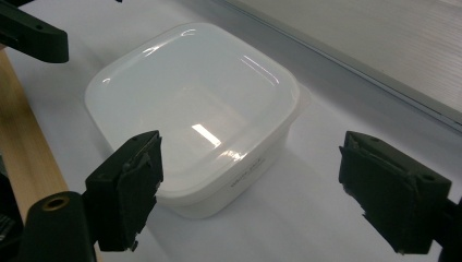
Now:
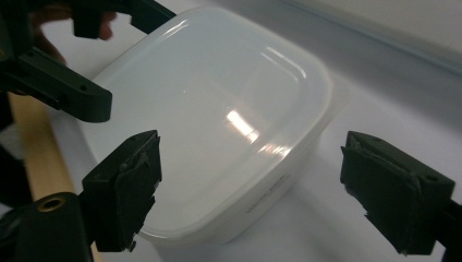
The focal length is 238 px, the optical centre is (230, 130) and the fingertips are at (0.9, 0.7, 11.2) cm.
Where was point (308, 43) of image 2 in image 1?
[280, 57]
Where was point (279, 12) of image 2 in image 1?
[257, 30]
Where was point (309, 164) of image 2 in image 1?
[279, 154]
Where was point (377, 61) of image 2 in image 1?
[331, 76]
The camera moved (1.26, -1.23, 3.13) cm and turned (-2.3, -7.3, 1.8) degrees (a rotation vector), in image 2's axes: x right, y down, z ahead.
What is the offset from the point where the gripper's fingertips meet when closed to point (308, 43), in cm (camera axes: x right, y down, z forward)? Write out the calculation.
Same point in image 1: (280, 57)
Lens distortion: small
Without the rotation = (280, 57) rotated by (2.3, 7.3, -1.8) degrees = (311, 41)
Shift in x = 311 − 308 = 3 px, too small to triangulate
Estimated depth ≈ 20.8 cm
Right of the camera = (x − centre x) × depth / focal length = (308 − 230) × 20.8 / 238 = 6.8 cm
Down from the camera = (y − centre y) × depth / focal length = (43 − 130) × 20.8 / 238 = -7.6 cm
From the fingertips = (right, down, depth) − fingertips = (6.8, -7.6, 20.8) − (0.9, 0.7, 11.2) = (5.9, -8.3, 9.6) cm
Is that point where the fingertips would close? no
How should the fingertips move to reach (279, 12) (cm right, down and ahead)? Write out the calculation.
Same point in image 1: (257, 30)
Lens distortion: small
Without the rotation = (257, 30) rotated by (2.3, 7.3, -1.8) degrees = (286, 15)
Shift in x = 286 − 279 = 7 px, too small to triangulate
Estimated depth ≈ 23.7 cm
Right of the camera ≈ 4.9 cm
Down from the camera ≈ -11.9 cm
From the fingertips = (right, down, depth) − fingertips = (4.9, -11.9, 23.7) − (0.9, 0.7, 11.2) = (4.0, -12.6, 12.5) cm
Is that point where the fingertips would close? no
